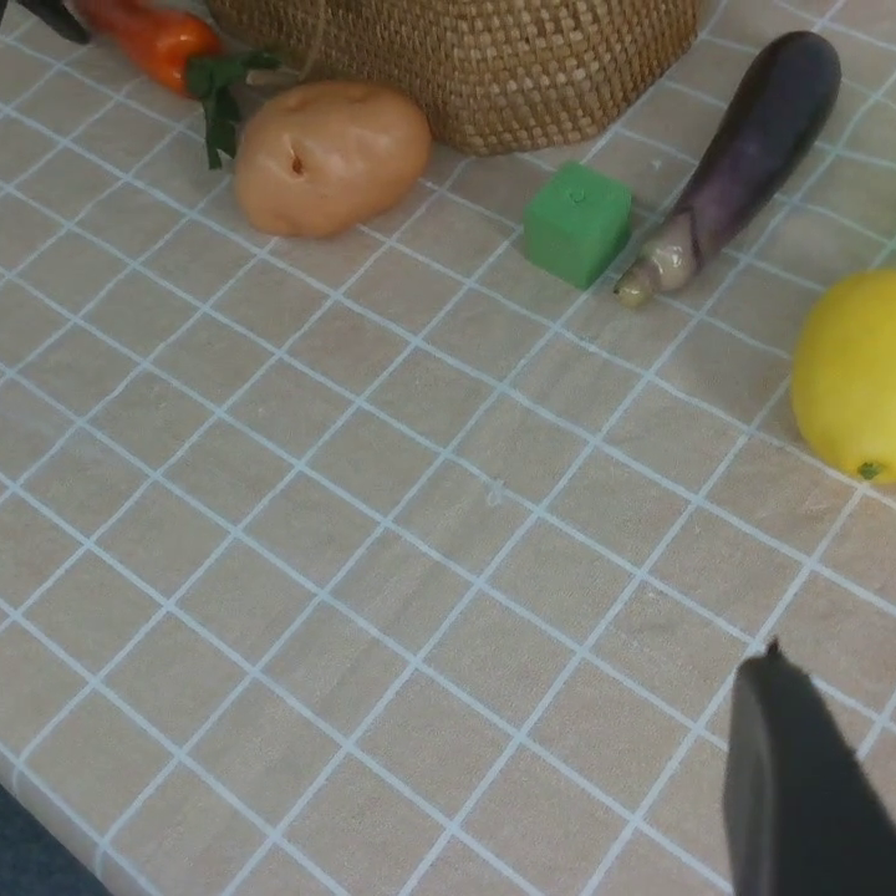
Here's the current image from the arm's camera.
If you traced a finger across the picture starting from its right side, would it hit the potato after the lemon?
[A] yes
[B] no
A
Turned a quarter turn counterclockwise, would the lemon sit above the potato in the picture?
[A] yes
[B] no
A
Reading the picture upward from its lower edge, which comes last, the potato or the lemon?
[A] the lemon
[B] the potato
B
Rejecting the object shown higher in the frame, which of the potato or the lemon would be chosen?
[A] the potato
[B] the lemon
B
